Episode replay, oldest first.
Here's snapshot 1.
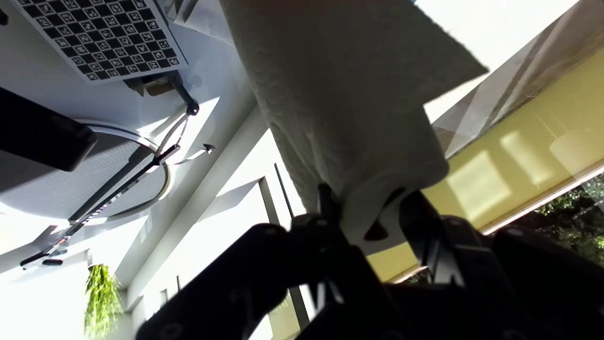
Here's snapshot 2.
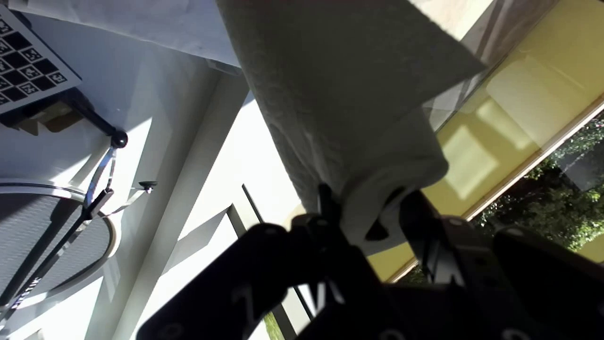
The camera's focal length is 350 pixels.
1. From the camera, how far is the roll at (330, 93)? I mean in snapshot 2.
Approx. 15.6 cm
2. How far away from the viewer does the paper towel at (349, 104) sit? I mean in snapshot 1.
Approx. 15.1 cm
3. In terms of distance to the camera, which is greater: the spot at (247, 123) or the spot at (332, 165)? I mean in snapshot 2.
The spot at (247, 123)
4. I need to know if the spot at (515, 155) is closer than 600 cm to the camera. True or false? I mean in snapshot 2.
True
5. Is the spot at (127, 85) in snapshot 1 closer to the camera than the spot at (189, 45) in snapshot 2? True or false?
False
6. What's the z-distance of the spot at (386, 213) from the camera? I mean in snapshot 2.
Approx. 16.1 cm
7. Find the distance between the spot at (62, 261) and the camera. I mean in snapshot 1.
Approx. 123.3 cm
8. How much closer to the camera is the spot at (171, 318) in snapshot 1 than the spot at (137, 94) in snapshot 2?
53.9 cm
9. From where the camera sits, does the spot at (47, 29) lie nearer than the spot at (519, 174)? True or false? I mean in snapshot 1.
True
